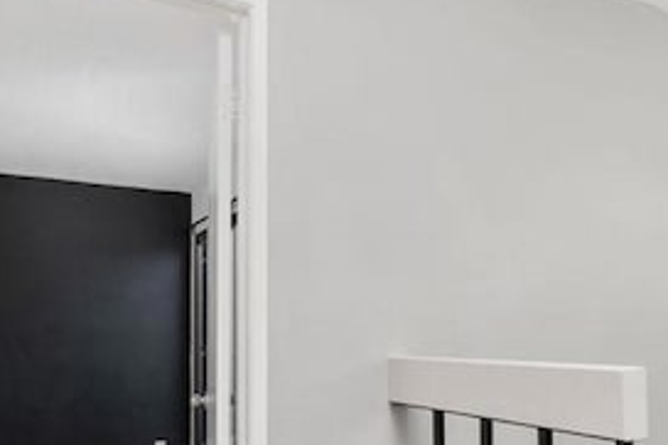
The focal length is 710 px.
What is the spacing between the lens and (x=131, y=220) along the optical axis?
6680mm

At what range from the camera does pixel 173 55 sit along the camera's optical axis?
3.73 meters

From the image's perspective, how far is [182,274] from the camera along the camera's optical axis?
6764 mm

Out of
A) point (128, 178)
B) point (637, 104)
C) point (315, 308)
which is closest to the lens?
point (315, 308)

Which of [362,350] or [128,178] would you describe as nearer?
[362,350]

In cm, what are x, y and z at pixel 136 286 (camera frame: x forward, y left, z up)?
(660, 163, -60)

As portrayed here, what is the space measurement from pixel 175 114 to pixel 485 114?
2.65 metres

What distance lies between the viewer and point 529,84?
2.40m

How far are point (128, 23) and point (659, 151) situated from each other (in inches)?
89.1

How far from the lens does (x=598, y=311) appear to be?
2418mm

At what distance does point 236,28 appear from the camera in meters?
2.07

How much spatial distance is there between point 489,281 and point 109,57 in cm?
234

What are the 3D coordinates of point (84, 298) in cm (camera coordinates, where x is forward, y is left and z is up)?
(640, 198, -68)

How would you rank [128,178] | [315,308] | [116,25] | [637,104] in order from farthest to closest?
[128,178], [116,25], [637,104], [315,308]

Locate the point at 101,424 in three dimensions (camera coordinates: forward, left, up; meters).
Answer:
(6.29, 1.88, -1.72)

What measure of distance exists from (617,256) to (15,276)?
5111mm

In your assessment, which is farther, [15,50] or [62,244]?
[62,244]

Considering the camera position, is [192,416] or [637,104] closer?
[637,104]

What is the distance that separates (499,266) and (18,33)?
7.96 ft

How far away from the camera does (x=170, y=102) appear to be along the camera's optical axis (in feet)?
14.3

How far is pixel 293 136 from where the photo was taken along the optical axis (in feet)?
6.57

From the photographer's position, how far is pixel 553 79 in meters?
2.45

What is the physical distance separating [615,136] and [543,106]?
0.35 meters
